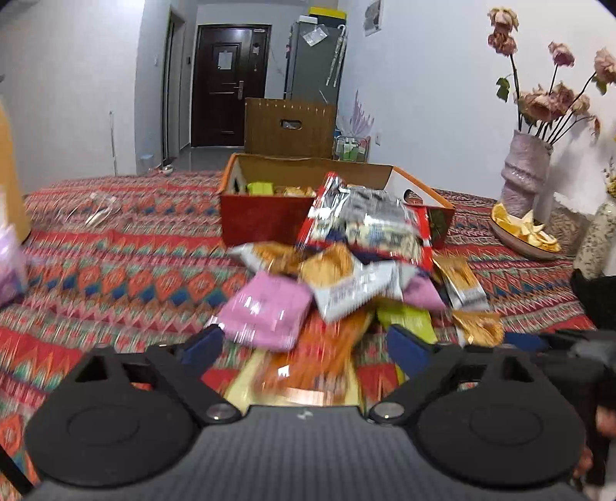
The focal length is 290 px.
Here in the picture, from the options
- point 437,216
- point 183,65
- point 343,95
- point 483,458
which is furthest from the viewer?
point 183,65

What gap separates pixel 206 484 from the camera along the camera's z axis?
3.6 cm

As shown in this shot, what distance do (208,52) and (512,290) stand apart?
466.0 cm

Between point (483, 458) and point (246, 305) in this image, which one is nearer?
point (483, 458)

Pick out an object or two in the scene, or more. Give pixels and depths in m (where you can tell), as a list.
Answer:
- long orange packet (312,362): 0.186 m
- pink packet (266,312): 0.221 m
- yellow jug (12,185)
- speckled vase (597,239)
- patterned tablecloth (116,269): 0.269 m
- open red cardboard box (262,223): 0.328 m

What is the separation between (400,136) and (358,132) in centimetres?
69.7

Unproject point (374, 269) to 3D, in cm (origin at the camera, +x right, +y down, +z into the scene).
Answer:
(6.1, 1.1, 25.2)

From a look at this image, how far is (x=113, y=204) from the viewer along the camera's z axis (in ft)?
1.334

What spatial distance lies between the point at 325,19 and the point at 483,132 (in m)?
2.395

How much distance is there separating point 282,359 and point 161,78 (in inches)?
134.51

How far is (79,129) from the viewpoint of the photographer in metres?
1.847

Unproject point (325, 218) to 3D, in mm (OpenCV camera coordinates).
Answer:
(20, -40, 297)

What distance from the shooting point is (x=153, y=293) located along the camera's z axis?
0.249 metres

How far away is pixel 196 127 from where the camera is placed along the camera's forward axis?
3923 mm

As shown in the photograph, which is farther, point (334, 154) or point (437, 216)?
point (334, 154)

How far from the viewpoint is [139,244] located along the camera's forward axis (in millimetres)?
318

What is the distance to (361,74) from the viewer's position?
6.434 ft

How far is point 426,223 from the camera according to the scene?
12.59 inches
